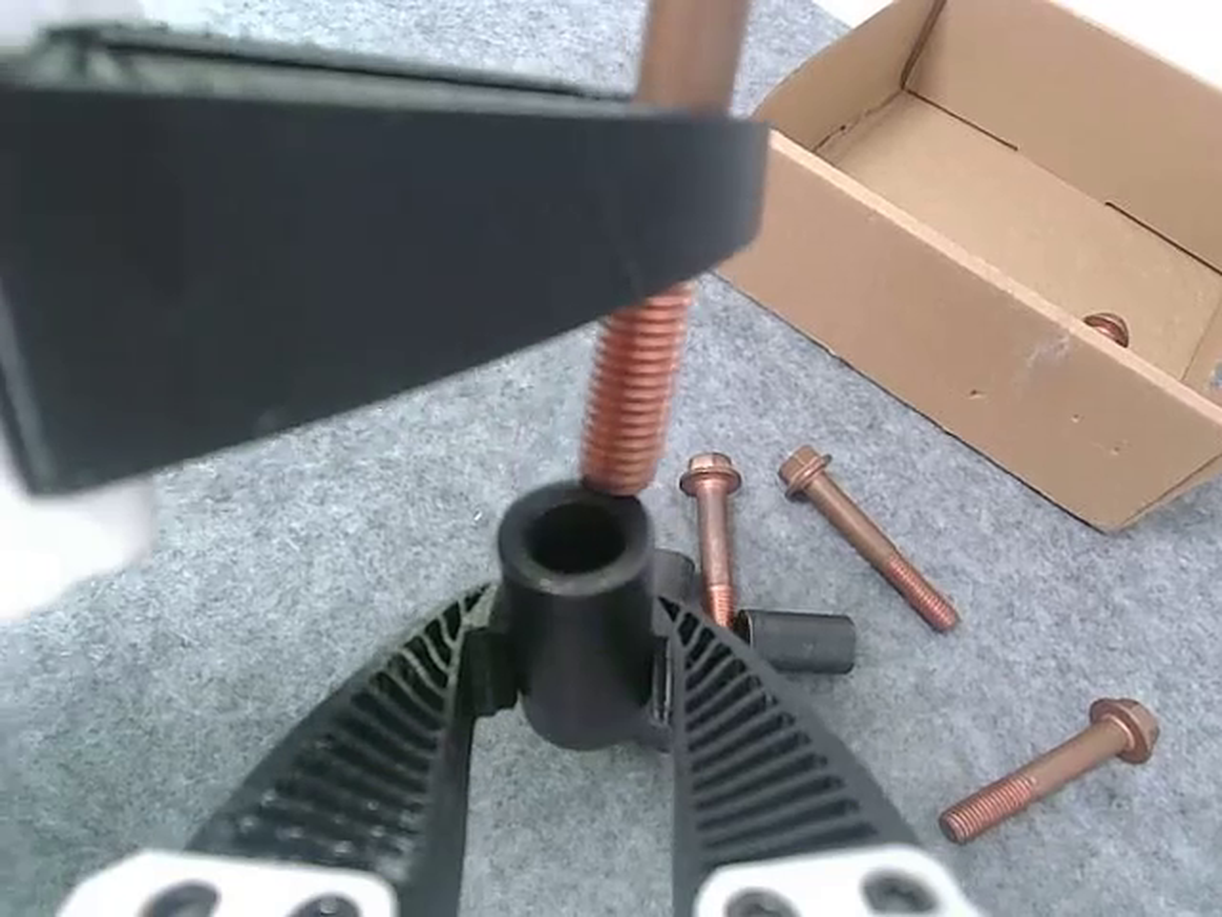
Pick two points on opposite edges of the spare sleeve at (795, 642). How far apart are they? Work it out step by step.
True size ≈ 1.8 cm
Edges: (795, 612), (795, 673)
Size in the image = 673 - 612 = 61 px
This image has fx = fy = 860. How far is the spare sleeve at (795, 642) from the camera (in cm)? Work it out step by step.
Depth = focal length · true size / size in the image = 860 · 1.8 / 61 = 25.4 cm
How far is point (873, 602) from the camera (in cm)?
28.7
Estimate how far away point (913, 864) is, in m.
0.076
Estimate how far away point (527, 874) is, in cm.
22.8
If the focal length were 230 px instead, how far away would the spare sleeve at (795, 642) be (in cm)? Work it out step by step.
Depth = focal length · true size / size in the image = 230 · 1.8 / 61 = 6.8 cm
